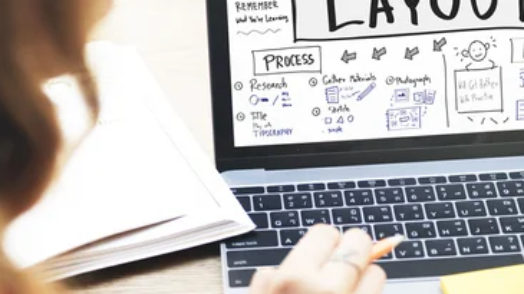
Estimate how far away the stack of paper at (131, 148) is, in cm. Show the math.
Edge pixels: (93, 42), (227, 239)
Actual size ~ 13.7 cm
Size in the image = sqrt((227 - 93)**2 + (239 - 42)**2) = 238 px
Focal length ~ 2470 px
Distance from the camera = focal length * actual size / size in the image = 2470 * 13.7 / 238 = 142.2 cm
